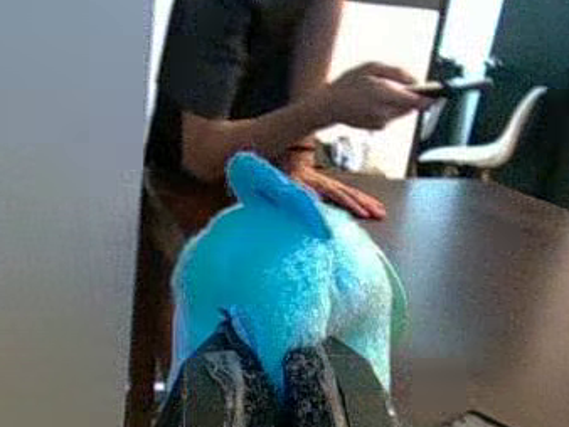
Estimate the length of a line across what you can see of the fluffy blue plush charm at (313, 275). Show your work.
Physical span: about 4.0 cm
Endpoints: (177, 263), (401, 284)
Span in the image = sqrt((401 - 177)^2 + (284 - 263)^2) = 225 px
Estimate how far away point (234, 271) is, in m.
0.104
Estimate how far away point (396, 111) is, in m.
0.866
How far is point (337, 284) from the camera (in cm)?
10.5
